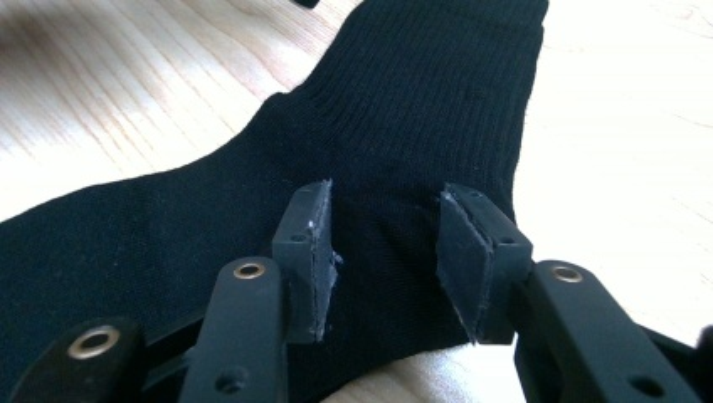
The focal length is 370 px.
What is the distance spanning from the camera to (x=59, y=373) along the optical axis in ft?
0.155

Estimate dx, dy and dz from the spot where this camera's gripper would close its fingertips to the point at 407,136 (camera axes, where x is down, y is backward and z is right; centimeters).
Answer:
(-2.8, -1.0, 0.9)

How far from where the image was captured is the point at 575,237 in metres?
0.120

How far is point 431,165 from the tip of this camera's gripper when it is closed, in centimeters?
2.3

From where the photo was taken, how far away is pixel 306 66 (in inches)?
5.88

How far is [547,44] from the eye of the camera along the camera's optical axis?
167 mm

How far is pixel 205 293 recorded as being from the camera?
3.75 inches

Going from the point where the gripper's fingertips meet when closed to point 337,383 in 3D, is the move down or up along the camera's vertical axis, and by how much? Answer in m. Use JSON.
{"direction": "down", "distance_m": 0.036}

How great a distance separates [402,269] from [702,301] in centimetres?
9.6

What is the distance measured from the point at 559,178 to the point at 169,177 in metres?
0.130

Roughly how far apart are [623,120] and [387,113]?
9.9 cm

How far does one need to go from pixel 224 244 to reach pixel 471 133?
0.286 feet

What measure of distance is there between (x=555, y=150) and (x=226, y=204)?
119 mm

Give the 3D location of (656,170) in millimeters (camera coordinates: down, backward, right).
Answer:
(-12, -136, 113)

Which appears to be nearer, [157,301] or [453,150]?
[157,301]

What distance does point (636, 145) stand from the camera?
5.56 inches

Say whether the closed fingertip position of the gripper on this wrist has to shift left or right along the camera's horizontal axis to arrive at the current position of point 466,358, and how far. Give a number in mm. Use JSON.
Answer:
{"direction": "right", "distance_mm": 21}

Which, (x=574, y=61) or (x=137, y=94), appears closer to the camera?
(x=137, y=94)

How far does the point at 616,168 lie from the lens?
0.443ft

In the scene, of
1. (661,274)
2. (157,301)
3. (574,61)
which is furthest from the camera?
(574,61)

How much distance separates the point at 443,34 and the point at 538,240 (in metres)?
0.097

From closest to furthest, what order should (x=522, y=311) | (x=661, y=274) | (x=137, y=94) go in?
(x=522, y=311) < (x=661, y=274) < (x=137, y=94)

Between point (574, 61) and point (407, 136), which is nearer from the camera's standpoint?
point (407, 136)

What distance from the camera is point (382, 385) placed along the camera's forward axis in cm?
8.8

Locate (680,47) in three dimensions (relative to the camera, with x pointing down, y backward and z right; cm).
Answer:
(-7.3, -17.2, 15.3)

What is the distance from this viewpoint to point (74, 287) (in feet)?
0.301

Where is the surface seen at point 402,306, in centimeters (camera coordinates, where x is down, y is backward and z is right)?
(2.7, -9.2, 1.2)
